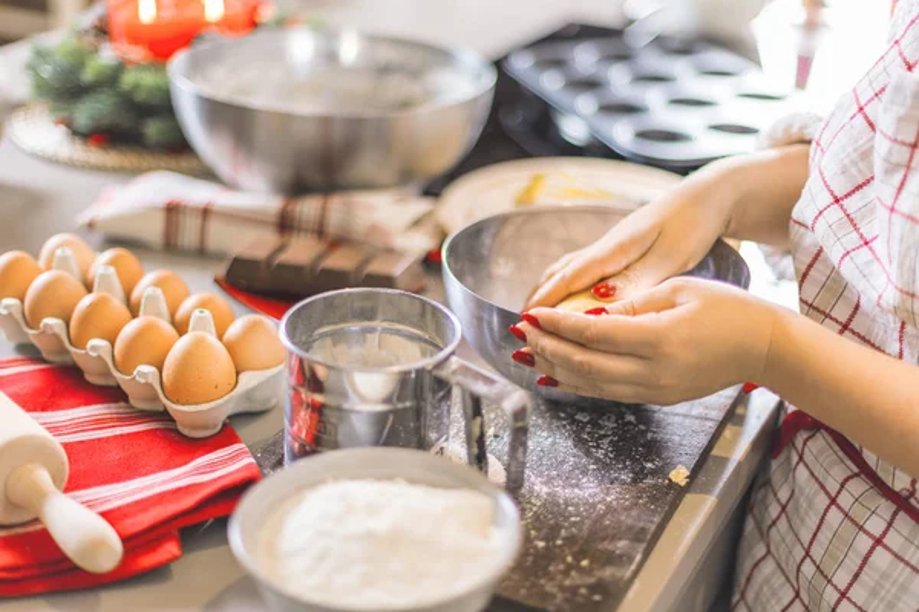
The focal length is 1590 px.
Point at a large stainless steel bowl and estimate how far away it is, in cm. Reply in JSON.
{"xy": [328, 123], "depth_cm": 132.0}
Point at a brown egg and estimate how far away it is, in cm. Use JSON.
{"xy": [198, 371], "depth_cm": 105.5}
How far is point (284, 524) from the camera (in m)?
0.89
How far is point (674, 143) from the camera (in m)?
1.46
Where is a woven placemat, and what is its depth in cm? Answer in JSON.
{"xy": [85, 155], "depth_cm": 147.9}
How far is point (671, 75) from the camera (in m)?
1.64
